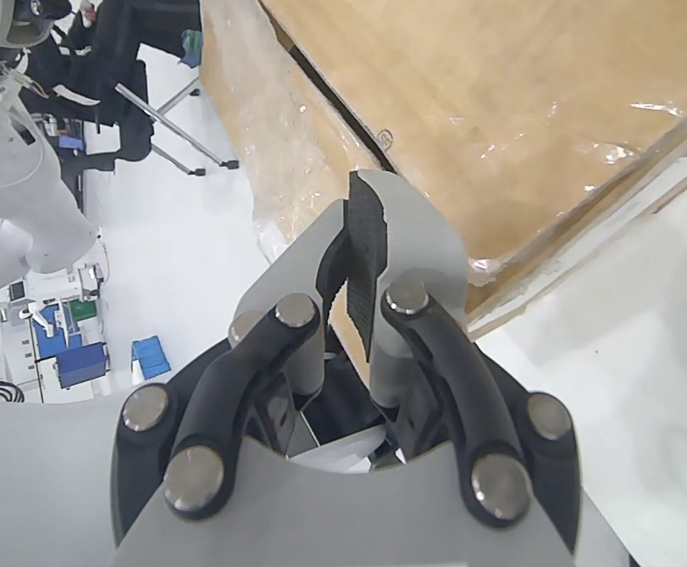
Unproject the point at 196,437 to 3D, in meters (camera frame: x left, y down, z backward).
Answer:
(0.023, 0.023, -0.068)

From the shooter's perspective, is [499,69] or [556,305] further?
[556,305]

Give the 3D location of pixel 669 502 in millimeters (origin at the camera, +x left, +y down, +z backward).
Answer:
(-220, 150, -282)

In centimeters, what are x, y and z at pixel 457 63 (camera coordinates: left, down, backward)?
(-4.3, -8.4, -14.3)

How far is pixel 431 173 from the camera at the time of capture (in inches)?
6.41

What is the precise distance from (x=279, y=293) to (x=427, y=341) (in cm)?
3.5

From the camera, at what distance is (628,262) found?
0.261 metres

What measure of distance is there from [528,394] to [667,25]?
0.104m

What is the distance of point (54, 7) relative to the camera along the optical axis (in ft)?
0.752

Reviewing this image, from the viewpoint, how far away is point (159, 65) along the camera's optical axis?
2.526m

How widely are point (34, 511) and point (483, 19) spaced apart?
524 millimetres

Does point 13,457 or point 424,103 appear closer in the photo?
point 424,103

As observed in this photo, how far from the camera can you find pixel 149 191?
3320 mm

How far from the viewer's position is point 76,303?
5.490 m

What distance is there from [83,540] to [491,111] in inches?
20.69

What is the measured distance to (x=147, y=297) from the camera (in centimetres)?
392.2

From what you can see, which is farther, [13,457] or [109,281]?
[109,281]

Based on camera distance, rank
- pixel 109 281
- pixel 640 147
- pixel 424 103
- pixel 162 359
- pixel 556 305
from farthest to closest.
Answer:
1. pixel 109 281
2. pixel 162 359
3. pixel 556 305
4. pixel 424 103
5. pixel 640 147

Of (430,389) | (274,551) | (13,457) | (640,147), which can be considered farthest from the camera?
(13,457)

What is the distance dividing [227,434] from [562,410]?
2.23 inches

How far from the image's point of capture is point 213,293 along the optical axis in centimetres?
264.3

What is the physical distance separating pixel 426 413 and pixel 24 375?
659.1 cm

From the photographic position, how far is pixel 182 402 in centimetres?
7.8
